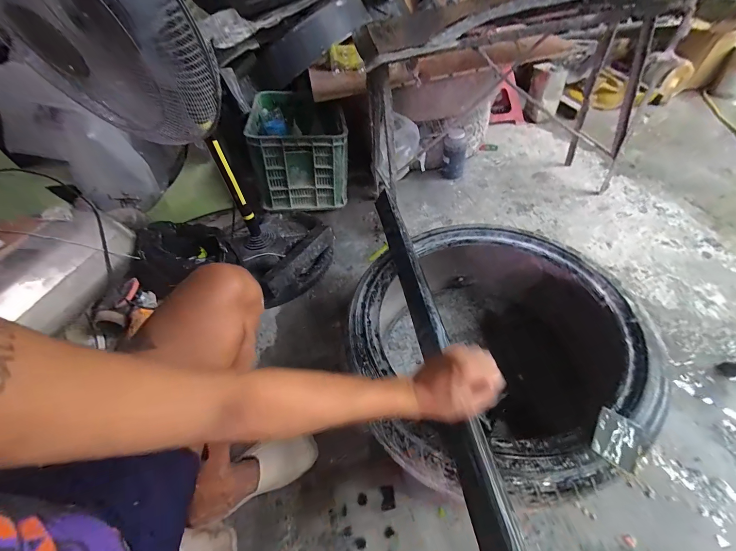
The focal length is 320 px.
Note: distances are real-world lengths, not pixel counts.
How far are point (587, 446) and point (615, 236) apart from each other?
87.0 centimetres

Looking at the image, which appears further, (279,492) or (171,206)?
(171,206)

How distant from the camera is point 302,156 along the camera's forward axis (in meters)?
1.147

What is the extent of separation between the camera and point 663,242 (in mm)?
1011

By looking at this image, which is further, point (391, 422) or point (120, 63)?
point (120, 63)

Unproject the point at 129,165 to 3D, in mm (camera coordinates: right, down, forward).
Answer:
(-909, -419, 1205)

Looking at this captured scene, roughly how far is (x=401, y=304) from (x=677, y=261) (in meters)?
0.847

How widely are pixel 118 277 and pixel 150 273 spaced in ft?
0.275

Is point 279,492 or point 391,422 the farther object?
point 279,492

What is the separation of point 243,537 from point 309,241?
0.784 m

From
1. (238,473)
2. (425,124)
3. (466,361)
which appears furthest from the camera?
(425,124)

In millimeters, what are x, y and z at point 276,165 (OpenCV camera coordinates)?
(-340, -408, 1168)

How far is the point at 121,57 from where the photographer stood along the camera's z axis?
25.26 inches

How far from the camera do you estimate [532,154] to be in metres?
1.432

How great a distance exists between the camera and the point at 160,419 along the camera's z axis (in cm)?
26.8

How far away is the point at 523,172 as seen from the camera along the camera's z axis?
134.9 centimetres

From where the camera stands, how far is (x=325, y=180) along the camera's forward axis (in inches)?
48.10

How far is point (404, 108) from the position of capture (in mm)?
1280

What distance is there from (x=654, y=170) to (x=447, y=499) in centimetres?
154.2

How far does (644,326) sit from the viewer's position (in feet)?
1.910

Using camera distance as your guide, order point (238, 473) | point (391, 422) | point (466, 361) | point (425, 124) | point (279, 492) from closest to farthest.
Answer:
point (466, 361), point (391, 422), point (238, 473), point (279, 492), point (425, 124)

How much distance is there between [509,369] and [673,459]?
1.082ft

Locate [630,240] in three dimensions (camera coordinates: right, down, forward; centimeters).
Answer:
(85.9, -11.4, 103.5)
